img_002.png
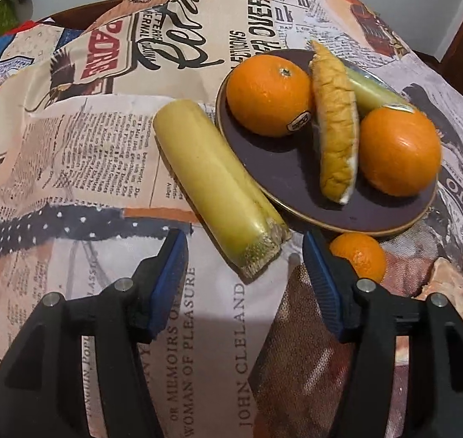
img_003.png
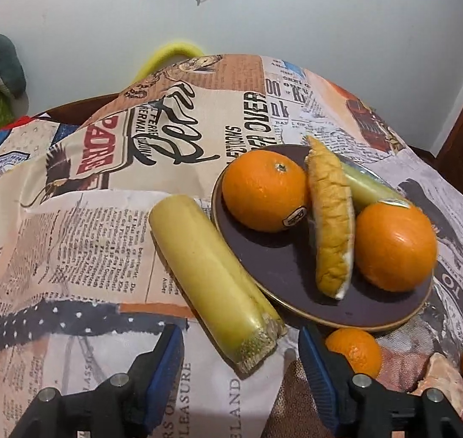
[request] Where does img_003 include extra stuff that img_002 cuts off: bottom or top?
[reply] top
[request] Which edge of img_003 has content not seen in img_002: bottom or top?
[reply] top
